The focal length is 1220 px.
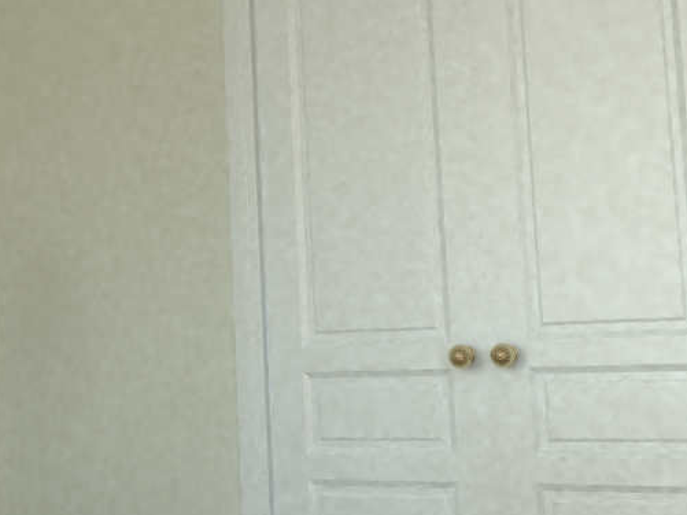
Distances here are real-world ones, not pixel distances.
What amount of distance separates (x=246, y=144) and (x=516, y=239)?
0.92 meters

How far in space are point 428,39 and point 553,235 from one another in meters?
0.71

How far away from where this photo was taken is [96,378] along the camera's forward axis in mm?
4072

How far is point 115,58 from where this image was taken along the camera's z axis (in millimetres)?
4087

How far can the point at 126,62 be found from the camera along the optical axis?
4069 mm

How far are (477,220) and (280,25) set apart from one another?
0.91 m

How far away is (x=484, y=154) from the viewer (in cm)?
359

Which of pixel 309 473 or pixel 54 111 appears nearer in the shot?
pixel 309 473

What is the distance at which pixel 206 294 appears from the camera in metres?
3.92

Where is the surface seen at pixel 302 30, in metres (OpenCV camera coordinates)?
(-0.13, -0.72, 3.84)

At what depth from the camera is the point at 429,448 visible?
3.64m

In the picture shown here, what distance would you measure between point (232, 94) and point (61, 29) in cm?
75

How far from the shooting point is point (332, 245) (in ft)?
12.4

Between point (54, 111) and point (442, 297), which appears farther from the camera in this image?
point (54, 111)

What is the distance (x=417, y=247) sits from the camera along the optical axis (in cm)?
367

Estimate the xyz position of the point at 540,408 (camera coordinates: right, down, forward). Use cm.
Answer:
(56, 42, 352)

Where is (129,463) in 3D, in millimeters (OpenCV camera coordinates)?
(-707, 678, 4011)

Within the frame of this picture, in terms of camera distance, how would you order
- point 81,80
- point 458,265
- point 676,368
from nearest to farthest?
1. point 676,368
2. point 458,265
3. point 81,80

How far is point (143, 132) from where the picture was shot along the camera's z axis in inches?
159

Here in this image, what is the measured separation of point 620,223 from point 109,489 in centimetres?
187

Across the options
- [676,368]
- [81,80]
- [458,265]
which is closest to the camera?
[676,368]

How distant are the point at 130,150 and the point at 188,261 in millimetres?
440

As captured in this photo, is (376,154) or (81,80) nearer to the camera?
(376,154)
